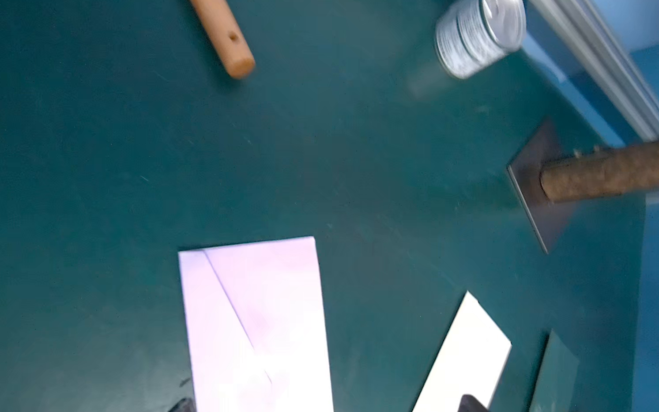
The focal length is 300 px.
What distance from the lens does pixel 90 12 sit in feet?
0.68

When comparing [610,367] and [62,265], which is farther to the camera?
[610,367]

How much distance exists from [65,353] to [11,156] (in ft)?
0.39

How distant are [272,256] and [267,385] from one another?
0.317 ft

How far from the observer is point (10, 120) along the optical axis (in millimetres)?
182

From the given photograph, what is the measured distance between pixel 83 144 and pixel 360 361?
27.0 cm

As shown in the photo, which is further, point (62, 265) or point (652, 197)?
point (652, 197)

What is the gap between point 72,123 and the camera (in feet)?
0.64

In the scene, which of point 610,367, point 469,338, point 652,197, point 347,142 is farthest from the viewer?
point 652,197

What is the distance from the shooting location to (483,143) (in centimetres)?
39.0

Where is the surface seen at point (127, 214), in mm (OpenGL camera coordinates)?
(-138, -6, -202)

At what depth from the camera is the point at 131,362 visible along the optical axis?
0.19 meters

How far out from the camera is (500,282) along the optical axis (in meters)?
0.38

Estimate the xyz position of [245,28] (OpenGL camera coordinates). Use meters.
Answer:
(-0.070, 0.137, -0.256)

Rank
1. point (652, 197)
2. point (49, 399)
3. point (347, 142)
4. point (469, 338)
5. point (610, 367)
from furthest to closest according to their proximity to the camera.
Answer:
point (652, 197), point (610, 367), point (469, 338), point (347, 142), point (49, 399)

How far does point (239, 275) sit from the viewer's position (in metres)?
0.23

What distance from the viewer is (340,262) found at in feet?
0.90

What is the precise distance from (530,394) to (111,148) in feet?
1.78

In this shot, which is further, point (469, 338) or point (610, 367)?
point (610, 367)

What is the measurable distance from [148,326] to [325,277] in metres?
0.14

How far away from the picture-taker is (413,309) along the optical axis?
1.015 feet

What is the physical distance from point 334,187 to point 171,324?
0.550ft

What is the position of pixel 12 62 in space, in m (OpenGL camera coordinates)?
(-0.193, 0.081, -0.186)
